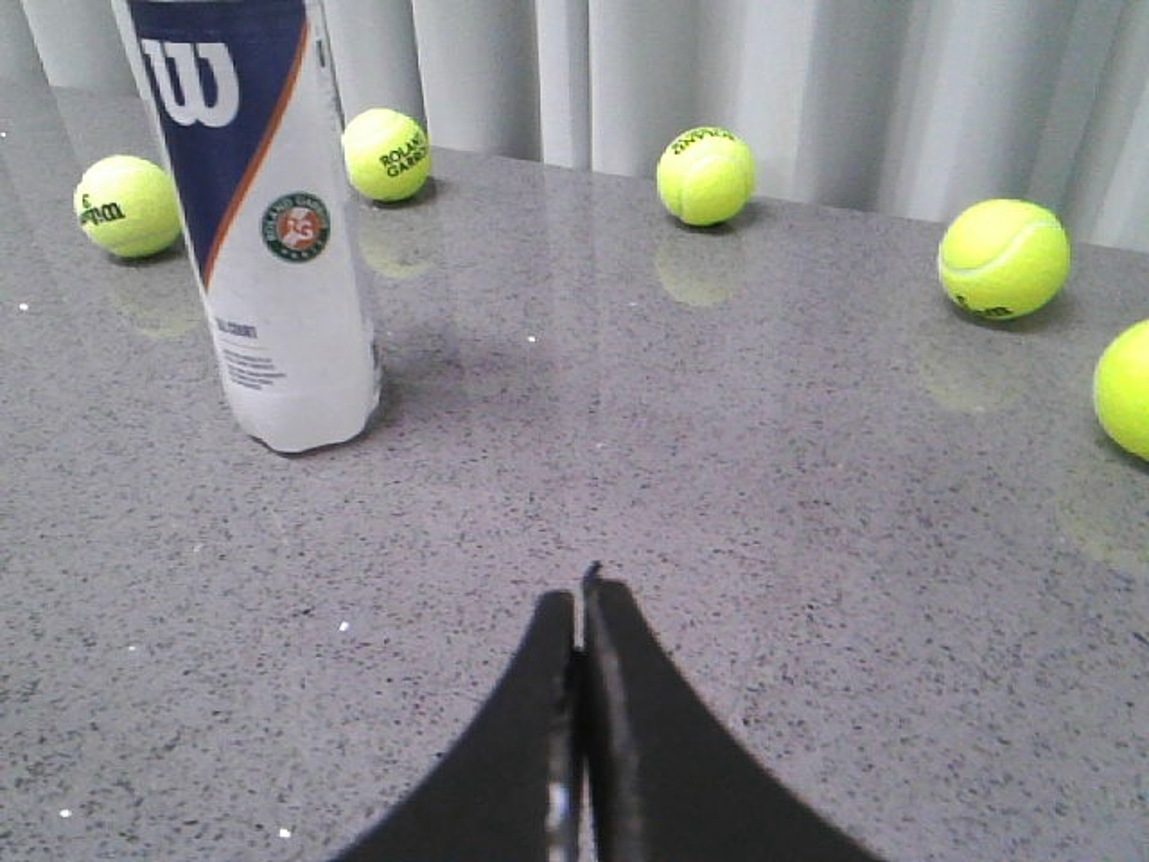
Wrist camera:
Question: How wide should I open the fingers to get around the ball at (704,175)? (in centimeters) Use a full sentence.
Answer: To grasp the ball at (704,175), the gripper must open about 6.7 cm.

